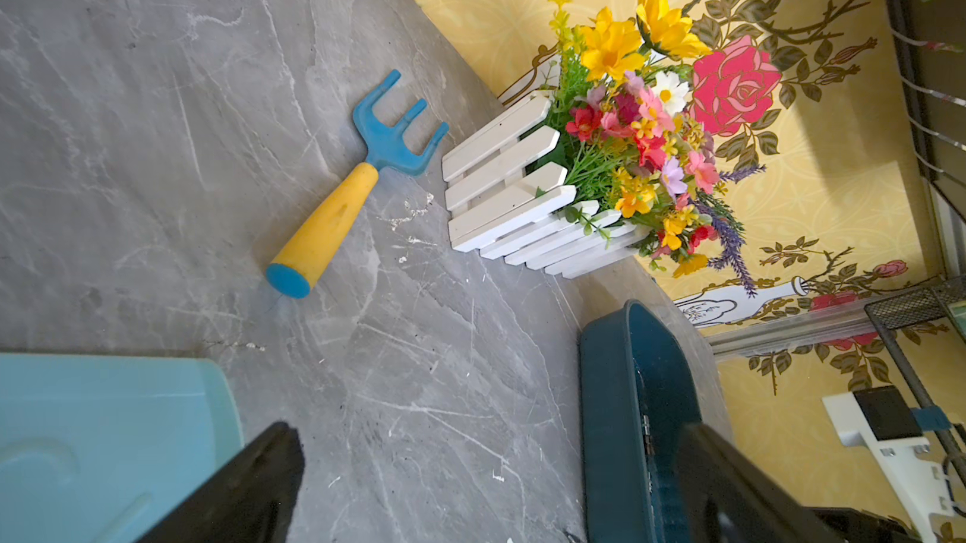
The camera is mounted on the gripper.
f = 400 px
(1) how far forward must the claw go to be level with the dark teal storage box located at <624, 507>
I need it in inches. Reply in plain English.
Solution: Roughly 4.8 inches ahead of the tips.
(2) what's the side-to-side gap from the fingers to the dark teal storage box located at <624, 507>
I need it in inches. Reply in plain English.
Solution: 4.4 inches right, roughly.
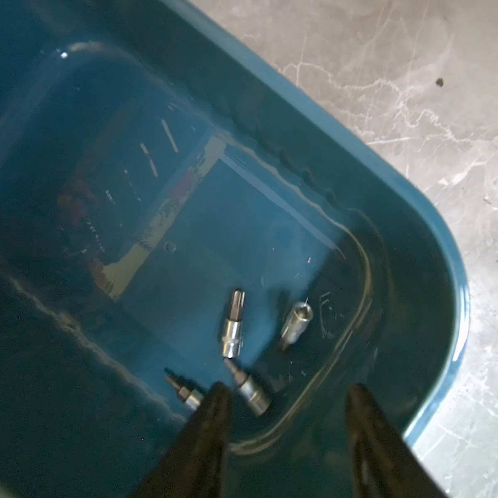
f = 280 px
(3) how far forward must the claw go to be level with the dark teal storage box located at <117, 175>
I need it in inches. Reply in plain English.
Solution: Roughly 3.7 inches ahead of the tips.
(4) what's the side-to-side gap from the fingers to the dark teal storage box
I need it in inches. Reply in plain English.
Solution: 3.7 inches left, roughly.
